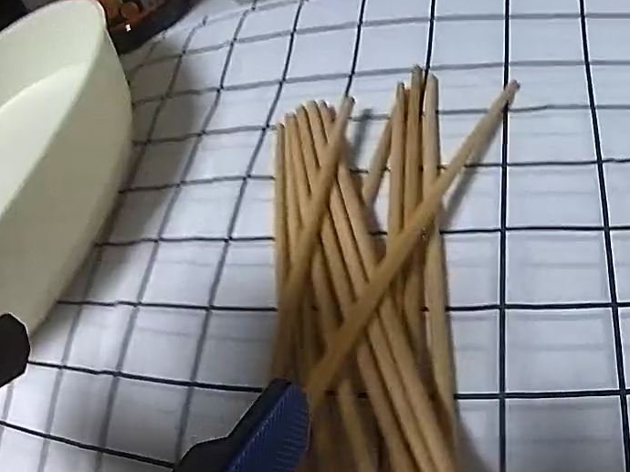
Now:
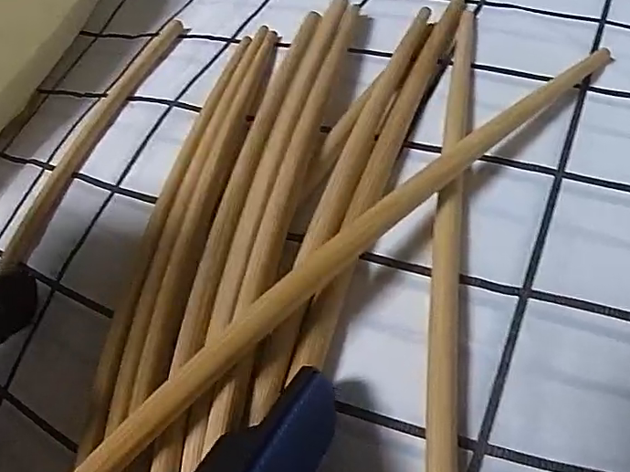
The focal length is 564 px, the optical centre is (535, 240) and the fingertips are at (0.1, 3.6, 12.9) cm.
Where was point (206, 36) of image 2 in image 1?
[244, 127]
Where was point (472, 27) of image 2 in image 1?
[433, 85]
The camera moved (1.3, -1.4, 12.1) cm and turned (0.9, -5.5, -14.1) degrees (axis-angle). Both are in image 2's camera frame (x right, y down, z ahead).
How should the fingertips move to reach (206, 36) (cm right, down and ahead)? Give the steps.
Same point in image 1: (244, 127)
Lens distortion: too large to triangulate
Estimated depth ~ 19.3 cm
Right of the camera ~ -13.6 cm
Down from the camera ~ -8.5 cm
Offset = (right, down, depth) - fingertips = (-13.6, -8.5, 19.3) - (0.1, 3.6, 12.9) = (-13.7, -12.1, 6.4) cm
Would the fingertips close on that exact spot? no
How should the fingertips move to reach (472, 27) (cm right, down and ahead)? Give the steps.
Same point in image 1: (433, 85)
Lens distortion: small
Without the rotation = (433, 85) rotated by (-0.9, 5.5, 14.1) degrees = (527, 83)
Shift in y = 83 - 27 = 56 px
Pixels from centre = 83 - 240 = -157 px
Depth = (focal length * move down - pixels from centre * move ahead) / shift = (564 * (-1.4) - (-157) * 12.1) / 56 = (-789.6 - (-1899.7)) / 56 = 1110.1 / 56 = 19.8 cm
Right of the camera ~ -2.3 cm
Down from the camera ~ -7.9 cm
Offset = (right, down, depth) - fingertips = (-2.3, -7.9, 19.8) - (0.1, 3.6, 12.9) = (-2.4, -11.5, 6.9) cm
Would the fingertips close on that exact spot? no
